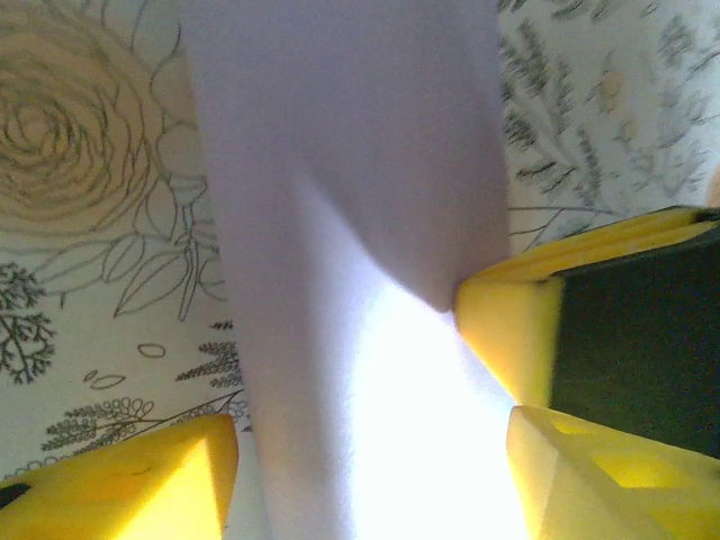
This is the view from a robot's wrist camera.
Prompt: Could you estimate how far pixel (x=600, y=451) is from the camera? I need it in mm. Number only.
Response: 71

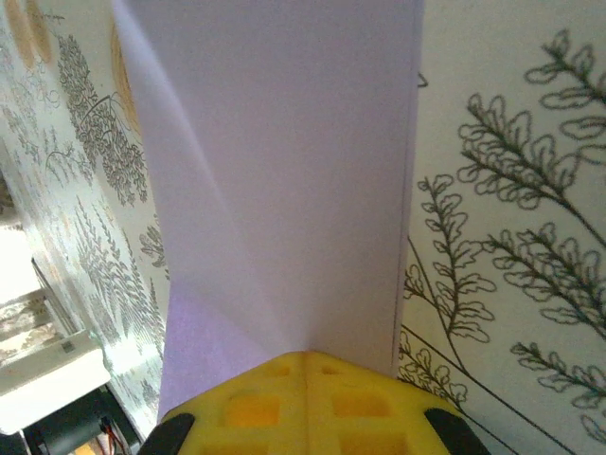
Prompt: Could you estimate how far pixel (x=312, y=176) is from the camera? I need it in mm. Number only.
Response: 71

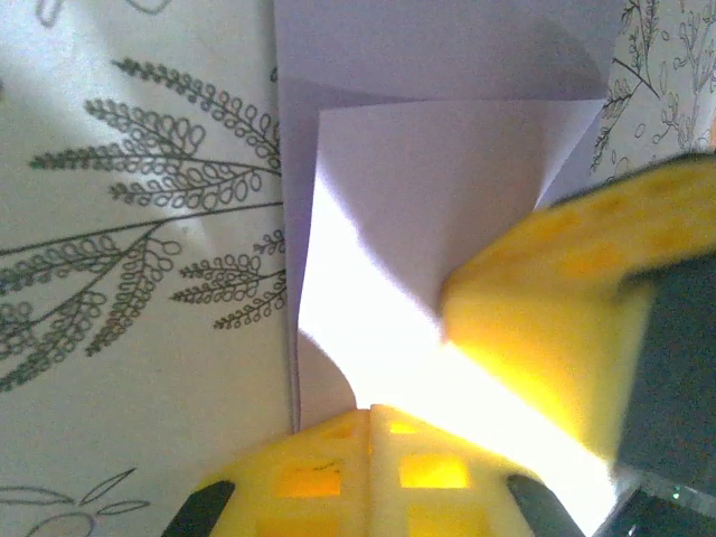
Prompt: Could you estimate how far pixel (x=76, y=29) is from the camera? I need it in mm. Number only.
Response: 44

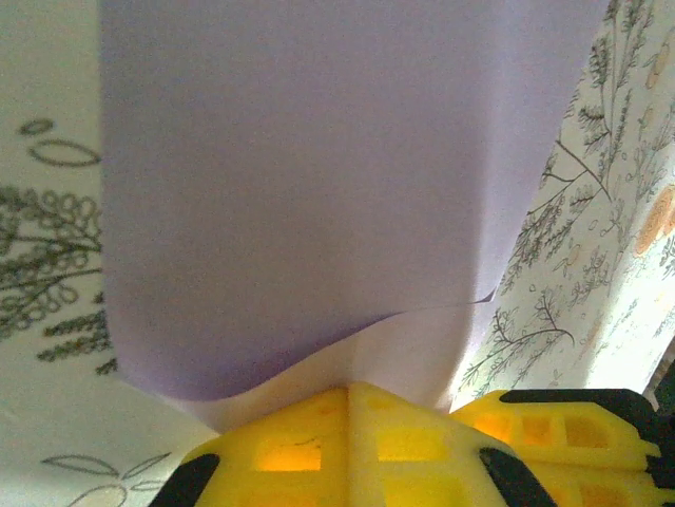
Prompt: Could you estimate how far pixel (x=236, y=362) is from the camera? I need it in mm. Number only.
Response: 72

